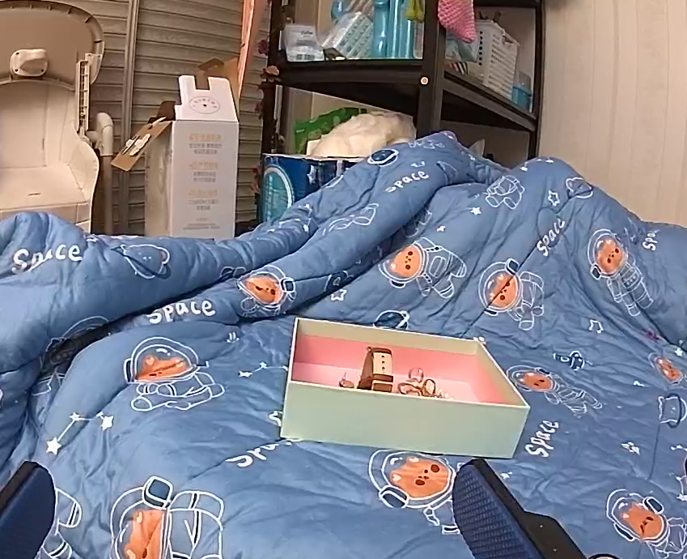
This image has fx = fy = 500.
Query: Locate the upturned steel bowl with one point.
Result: no upturned steel bowl in this image
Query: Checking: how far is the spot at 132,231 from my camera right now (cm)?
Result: roughly 153 cm
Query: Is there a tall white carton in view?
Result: yes
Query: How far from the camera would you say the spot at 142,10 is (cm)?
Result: roughly 149 cm
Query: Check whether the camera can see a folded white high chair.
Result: yes
